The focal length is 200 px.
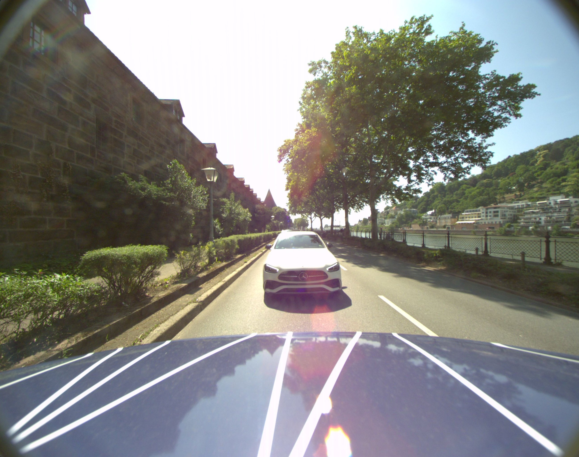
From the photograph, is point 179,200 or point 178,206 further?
point 178,206

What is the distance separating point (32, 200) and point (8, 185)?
0.61 meters

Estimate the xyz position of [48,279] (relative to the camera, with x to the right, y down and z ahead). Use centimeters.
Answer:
(-630, 127, 529)

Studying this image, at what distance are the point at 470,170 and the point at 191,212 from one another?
21248 millimetres

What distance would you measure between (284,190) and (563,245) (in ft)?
121

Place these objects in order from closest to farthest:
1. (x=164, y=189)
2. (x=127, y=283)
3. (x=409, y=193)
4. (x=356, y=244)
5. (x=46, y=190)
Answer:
1. (x=127, y=283)
2. (x=46, y=190)
3. (x=164, y=189)
4. (x=356, y=244)
5. (x=409, y=193)

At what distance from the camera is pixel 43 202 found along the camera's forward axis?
6.38 m

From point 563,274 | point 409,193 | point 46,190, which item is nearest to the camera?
point 46,190

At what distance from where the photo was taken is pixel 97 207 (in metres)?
7.50

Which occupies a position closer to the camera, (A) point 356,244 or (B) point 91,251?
(B) point 91,251

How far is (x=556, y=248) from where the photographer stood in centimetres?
779

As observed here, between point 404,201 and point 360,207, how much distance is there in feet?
38.3

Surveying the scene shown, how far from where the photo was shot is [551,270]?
7.60 meters

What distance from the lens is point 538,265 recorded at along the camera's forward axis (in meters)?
8.49

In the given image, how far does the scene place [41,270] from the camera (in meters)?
5.42

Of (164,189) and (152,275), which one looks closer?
(152,275)

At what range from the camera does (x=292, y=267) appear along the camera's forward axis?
4434 mm

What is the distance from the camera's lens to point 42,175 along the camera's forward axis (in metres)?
6.33

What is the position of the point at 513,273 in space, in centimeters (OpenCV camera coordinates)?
(604, 117, 551)

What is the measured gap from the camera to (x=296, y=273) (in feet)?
13.8

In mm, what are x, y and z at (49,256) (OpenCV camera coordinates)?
(-7782, 822, 6545)

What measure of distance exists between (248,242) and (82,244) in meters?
6.51

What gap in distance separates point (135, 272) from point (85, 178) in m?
7.41
